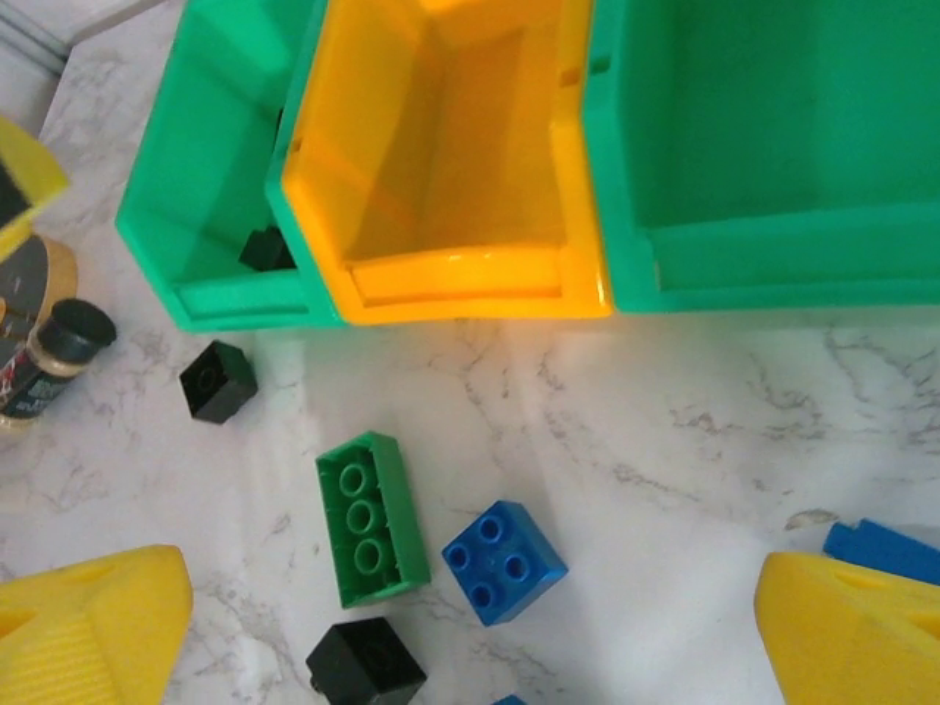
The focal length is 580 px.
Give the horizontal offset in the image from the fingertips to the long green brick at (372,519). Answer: left: 40 millimeters
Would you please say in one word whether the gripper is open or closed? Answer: Open
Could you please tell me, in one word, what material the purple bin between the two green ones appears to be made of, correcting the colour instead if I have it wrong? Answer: Orange
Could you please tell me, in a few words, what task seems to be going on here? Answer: Sorting toy bricks into bins
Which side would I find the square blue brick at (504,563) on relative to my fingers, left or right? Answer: right
